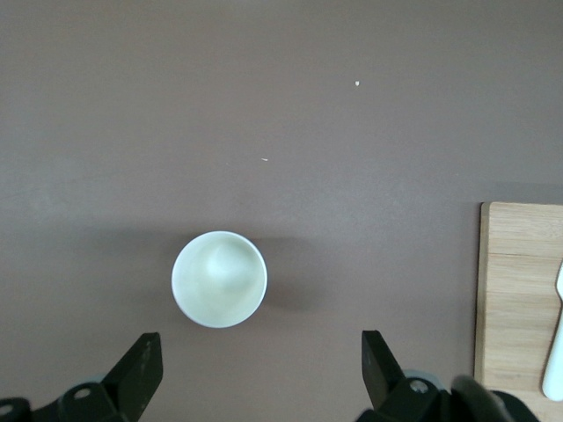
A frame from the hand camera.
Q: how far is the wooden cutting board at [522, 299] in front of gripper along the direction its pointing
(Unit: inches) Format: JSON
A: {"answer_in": 6.4}
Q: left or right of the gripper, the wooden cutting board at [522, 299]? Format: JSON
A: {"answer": "right"}
